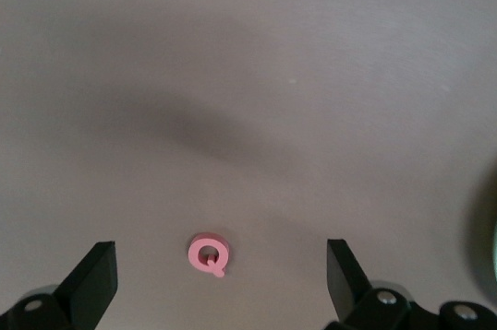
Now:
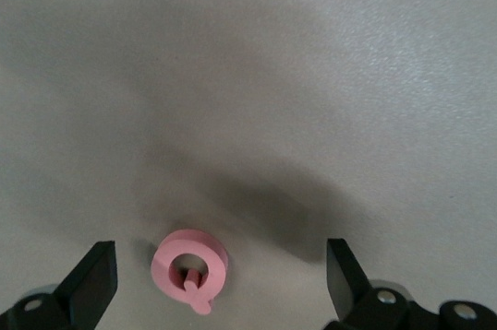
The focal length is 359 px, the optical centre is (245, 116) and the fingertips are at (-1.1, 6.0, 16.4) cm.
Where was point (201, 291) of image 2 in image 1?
[217, 265]
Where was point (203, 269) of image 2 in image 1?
[217, 252]
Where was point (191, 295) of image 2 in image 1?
[212, 267]
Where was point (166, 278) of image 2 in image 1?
[196, 260]
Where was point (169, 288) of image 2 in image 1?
[198, 264]
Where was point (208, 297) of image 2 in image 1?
[221, 267]
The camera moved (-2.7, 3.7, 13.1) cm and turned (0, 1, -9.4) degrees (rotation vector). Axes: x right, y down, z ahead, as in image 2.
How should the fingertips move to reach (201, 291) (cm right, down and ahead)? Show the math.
Match in image 1: (217, 265)
Lens distortion: small
Corrected for the turn = (217, 265) rotated by (0, -1, 9.4) degrees = (187, 258)
Shift in y = 258 − 291 = -33 px
Pixels from centre = 258 − 116 = 142 px
Depth = (focal length × move down − pixels from centre × move ahead) ÷ shift = (359 × 3.7 − 142 × 13.1) ÷ (-33) = (1328.3 − 1860.2) ÷ (-33) = -531.9 ÷ (-33) = 16.1 cm
Right of the camera = (x − centre x) × depth ÷ focal length = (201 − 245) × 16.1 ÷ 359 = -2.0 cm
Down from the camera = (y − centre y) × depth ÷ focal length = (291 − 116) × 16.1 ÷ 359 = 7.8 cm
From the fingertips = (right, down, depth) − fingertips = (-2.0, 7.8, 16.1) − (-1.1, 6.0, 16.4) = (-0.9, 1.8, -0.3) cm
If I closed now, would that point be between the fingertips? no
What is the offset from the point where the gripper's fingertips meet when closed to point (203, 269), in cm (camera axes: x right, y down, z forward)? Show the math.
Match in image 1: (217, 252)
Lens distortion: small
Corrected for the turn = (217, 252) rotated by (0, -1, 9.4) degrees = (189, 245)
Shift in y = 245 − 269 = -24 px
Pixels from centre = 245 − 116 = 129 px
Depth = (focal length × move down − pixels from centre × move ahead) ÷ shift = (359 × 3.7 − 129 × 13.1) ÷ (-24) = (1328.3 − 1689.9) ÷ (-24) = -361.6 ÷ (-24) = 15.1 cm
Right of the camera = (x − centre x) × depth ÷ focal length = (203 − 245) × 15.1 ÷ 359 = -1.8 cm
Down from the camera = (y − centre y) × depth ÷ focal length = (269 − 116) × 15.1 ÷ 359 = 6.4 cm
From the fingertips = (right, down, depth) − fingertips = (-1.8, 6.4, 15.1) − (-1.1, 6.0, 16.4) = (-0.7, 0.4, -1.3) cm
If I closed now, would that point be between the fingertips? yes
